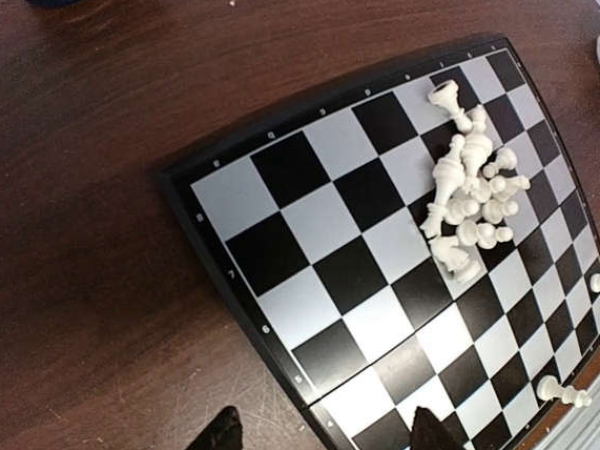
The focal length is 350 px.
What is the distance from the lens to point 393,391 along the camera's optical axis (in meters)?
0.179

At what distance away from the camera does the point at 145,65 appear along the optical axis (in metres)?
0.185

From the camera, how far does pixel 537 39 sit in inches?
10.24

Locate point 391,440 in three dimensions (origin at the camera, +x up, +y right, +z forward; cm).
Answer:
(-12.6, 5.2, 17.6)

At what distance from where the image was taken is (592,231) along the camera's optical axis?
229 mm

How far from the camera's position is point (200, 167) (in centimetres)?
17.1

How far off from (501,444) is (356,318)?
158 millimetres

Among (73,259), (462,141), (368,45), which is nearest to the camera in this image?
(73,259)

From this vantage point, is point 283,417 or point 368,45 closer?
point 283,417

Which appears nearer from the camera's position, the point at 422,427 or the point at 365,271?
the point at 422,427

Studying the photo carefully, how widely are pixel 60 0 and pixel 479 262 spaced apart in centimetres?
32.3

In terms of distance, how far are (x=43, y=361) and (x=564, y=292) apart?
0.356 metres

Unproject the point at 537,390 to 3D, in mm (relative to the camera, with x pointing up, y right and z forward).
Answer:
(-121, 174, 200)

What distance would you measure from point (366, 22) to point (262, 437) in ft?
0.902

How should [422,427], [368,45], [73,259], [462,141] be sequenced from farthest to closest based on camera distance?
[368,45] → [462,141] → [73,259] → [422,427]

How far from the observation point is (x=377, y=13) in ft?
0.725

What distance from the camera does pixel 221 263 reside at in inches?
6.62

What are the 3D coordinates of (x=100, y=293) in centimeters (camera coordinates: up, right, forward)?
(-3.6, -10.8, 16.9)

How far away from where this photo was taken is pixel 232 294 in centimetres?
16.8

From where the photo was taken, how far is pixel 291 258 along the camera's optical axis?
6.91 inches

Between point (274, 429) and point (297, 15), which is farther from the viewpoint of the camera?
point (297, 15)

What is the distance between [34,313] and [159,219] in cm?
9.5

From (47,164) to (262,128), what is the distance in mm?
127
